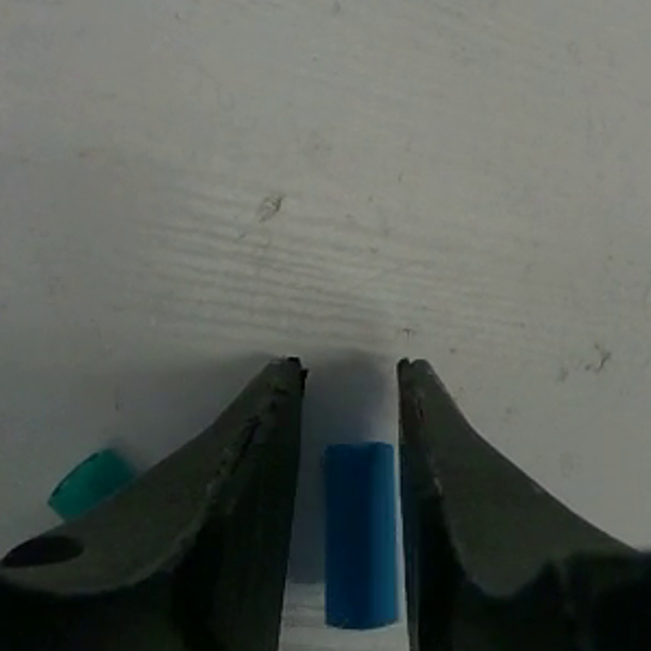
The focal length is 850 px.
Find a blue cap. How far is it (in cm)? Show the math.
Pixel: (362, 517)
Edges: (359, 445), (362, 628)
Size in the image = √((362 − 359)² + (628 − 445)²) = 183 px
Real size ≈ 2.9 cm
Distance from the camera = focal length × real size ÷ size in the image = 850 × 2.9 ÷ 183 = 13.5 cm
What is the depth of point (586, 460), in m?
0.173
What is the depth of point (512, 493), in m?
0.090
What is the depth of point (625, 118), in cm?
17.9
